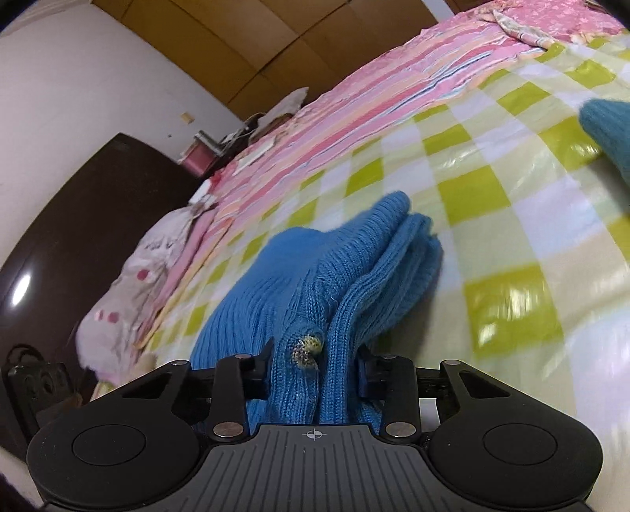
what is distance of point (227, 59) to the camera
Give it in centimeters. 166.4 cm.
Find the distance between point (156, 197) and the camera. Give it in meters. 1.229 m.
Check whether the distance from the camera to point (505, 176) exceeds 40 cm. No.
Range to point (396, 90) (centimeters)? 48.3 cm.
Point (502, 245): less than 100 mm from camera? No.
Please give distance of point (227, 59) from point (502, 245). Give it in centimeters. 228.3 cm.
